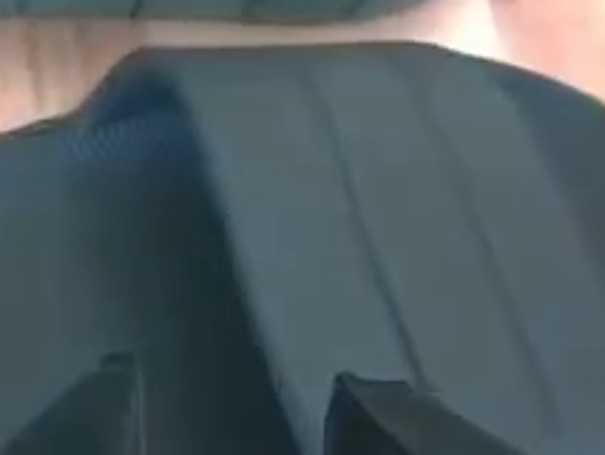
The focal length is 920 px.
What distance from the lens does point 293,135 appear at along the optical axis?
156 millimetres

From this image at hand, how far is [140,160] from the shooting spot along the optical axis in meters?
0.169

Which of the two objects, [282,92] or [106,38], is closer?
[282,92]

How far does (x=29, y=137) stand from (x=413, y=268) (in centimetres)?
7.6

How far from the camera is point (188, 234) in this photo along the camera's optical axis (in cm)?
16.7

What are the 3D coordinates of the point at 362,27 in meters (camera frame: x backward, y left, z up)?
(-0.227, -0.013, 0.048)

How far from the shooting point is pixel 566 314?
170 millimetres

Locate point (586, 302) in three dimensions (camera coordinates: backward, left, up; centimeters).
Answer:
(-17.3, -4.9, -1.3)

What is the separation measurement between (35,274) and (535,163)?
0.094 metres

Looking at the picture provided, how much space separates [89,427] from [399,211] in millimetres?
88

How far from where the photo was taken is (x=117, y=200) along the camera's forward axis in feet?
0.551

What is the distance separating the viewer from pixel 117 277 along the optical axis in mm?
165

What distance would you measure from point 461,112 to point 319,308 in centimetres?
5.0

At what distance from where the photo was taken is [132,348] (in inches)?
6.35

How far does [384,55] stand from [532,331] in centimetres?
5.5

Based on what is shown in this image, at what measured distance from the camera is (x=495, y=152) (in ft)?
0.573

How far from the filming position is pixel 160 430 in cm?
15.8

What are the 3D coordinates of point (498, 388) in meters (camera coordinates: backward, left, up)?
(-0.156, -0.031, -0.026)

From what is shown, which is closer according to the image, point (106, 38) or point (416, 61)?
point (416, 61)
